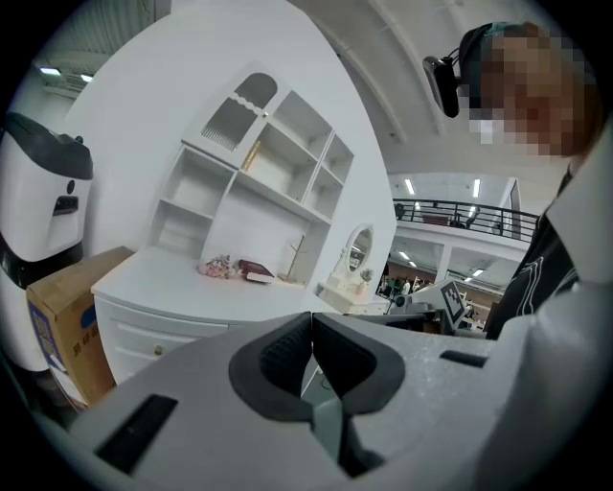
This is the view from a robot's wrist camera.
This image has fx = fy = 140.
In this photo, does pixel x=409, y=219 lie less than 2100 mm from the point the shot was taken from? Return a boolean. false
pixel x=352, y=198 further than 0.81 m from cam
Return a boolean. true
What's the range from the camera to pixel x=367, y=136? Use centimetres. around 149.9 cm
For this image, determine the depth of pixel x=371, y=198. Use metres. around 1.764 m
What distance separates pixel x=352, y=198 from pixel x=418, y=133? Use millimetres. around 5025 mm
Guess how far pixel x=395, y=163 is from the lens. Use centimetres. around 471.6 cm
